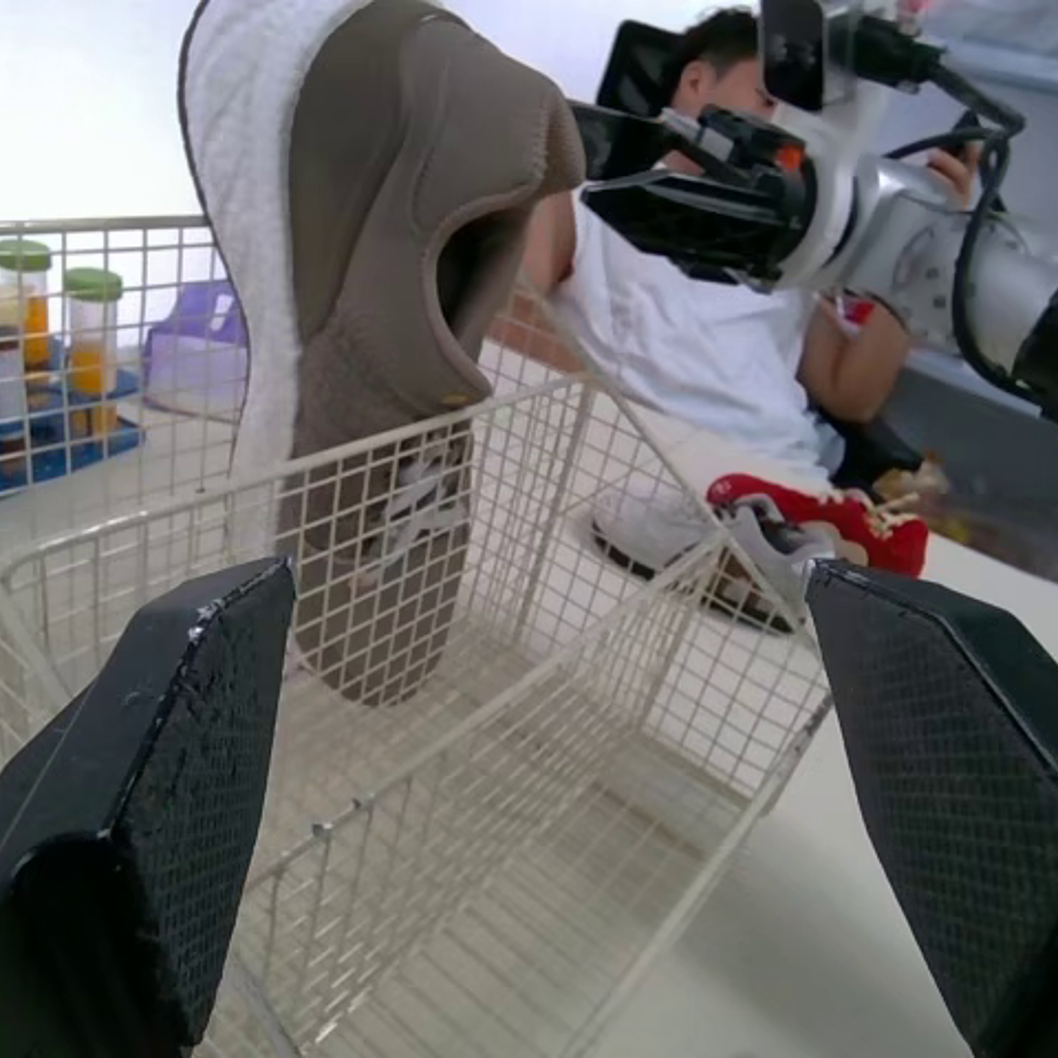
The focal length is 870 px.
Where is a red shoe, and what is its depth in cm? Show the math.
Position in the image: (893, 541)
Opposite edges: (728, 476), (924, 552)
Size in the image = √((924 - 728)² + (552 - 476)²) = 210 px
Real size ≈ 14.7 cm
Distance from the camera = focal length · real size / size in the image = 870 · 14.7 / 210 = 60.9 cm
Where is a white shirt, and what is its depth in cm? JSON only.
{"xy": [697, 351], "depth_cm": 104.7}
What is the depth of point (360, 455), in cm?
28.5
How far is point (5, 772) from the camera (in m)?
0.06
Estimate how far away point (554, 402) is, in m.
0.36
